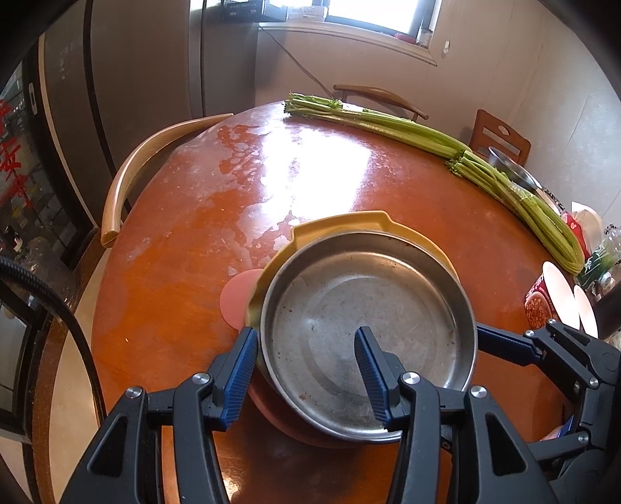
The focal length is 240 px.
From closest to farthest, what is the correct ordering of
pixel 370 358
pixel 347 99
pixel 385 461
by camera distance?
1. pixel 370 358
2. pixel 385 461
3. pixel 347 99

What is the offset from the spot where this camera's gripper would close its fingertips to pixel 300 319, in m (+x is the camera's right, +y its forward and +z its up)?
(-0.004, 0.007, 0.006)

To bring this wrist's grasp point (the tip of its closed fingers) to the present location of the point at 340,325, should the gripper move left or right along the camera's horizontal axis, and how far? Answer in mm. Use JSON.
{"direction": "right", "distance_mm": 19}

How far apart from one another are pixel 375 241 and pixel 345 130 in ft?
1.14

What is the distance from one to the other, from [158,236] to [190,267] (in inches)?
2.24

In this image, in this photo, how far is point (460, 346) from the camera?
0.416 ft

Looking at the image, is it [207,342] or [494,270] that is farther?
[494,270]

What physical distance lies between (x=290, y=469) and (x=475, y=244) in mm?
325

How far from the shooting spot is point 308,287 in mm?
146

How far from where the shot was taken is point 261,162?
28.7 centimetres

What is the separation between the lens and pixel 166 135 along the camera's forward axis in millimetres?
395

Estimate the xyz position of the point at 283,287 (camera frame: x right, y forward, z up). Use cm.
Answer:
(-1.5, 13.9, -1.0)

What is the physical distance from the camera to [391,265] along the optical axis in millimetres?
159

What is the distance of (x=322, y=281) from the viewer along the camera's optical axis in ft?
0.49

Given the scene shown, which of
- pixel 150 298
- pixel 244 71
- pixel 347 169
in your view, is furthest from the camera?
pixel 244 71

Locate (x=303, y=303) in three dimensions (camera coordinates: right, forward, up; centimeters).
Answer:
(-0.3, 14.2, -2.0)

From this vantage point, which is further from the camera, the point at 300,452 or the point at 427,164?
the point at 427,164

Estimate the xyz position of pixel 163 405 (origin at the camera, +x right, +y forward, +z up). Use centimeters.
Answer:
(-5.2, 6.3, -4.8)

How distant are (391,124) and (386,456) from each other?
0.51 m

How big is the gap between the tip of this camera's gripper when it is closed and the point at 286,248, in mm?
54

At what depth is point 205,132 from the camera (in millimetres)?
334

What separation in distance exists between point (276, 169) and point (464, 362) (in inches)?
11.18

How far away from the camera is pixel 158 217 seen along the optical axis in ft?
0.69

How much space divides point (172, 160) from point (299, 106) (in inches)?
10.65

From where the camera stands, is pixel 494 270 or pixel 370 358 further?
pixel 494 270

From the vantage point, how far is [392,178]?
12.32 inches

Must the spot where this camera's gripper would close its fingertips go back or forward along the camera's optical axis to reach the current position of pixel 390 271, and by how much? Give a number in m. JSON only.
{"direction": "forward", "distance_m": 0.027}
